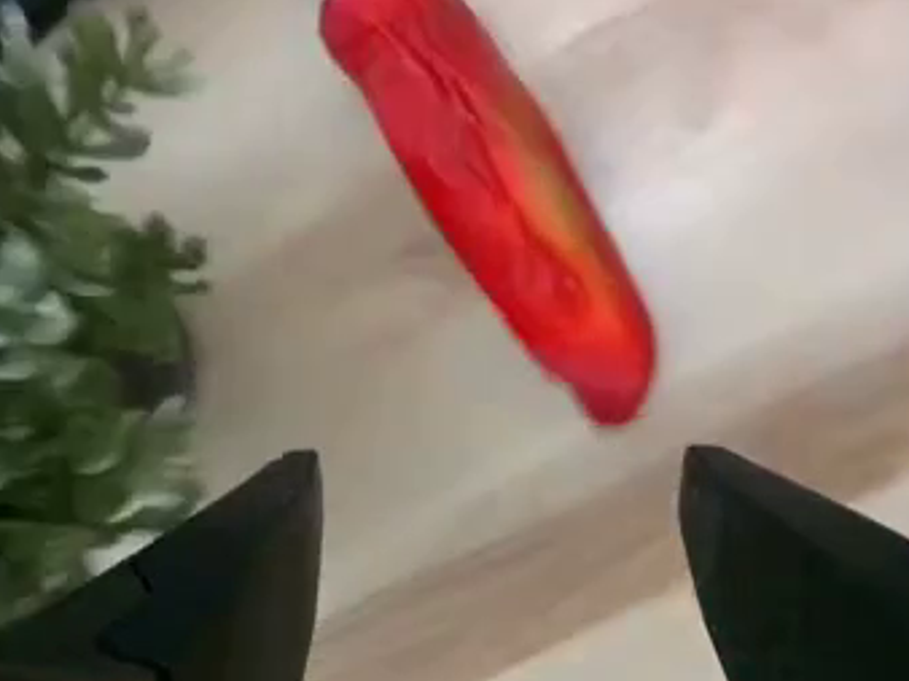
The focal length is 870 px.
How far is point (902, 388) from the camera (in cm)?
20.2
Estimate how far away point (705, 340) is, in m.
0.214
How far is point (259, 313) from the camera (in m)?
0.248
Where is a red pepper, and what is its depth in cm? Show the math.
Position in the image: (485, 181)
Edges: (423, 202), (551, 124)
Apparent size = sqrt((551 - 423)**2 + (202 - 124)**2) = 150 px
True size ~ 3.7 cm
Distance = focal length * true size / apparent size = 870 * 3.7 / 150 = 21.5 cm
